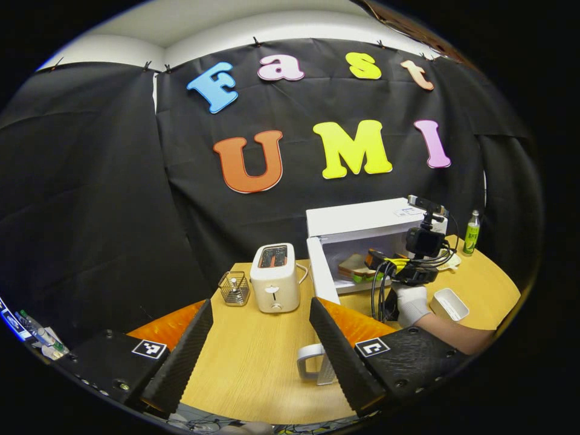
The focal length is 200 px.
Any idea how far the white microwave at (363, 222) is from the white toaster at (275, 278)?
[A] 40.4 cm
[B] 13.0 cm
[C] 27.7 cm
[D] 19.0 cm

C

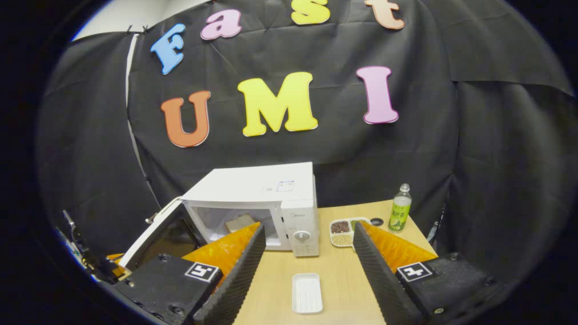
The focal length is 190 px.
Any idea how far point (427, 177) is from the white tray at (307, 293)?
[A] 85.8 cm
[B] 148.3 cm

A

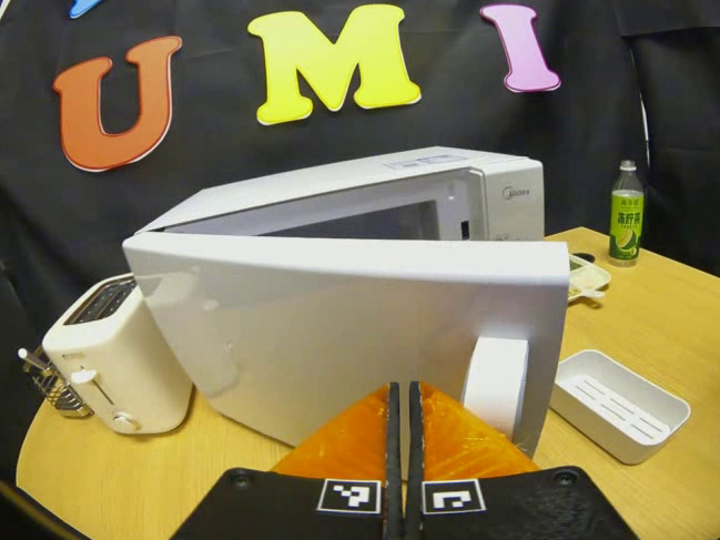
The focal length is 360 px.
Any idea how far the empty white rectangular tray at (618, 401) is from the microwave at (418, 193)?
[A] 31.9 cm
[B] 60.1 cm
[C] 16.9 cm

A

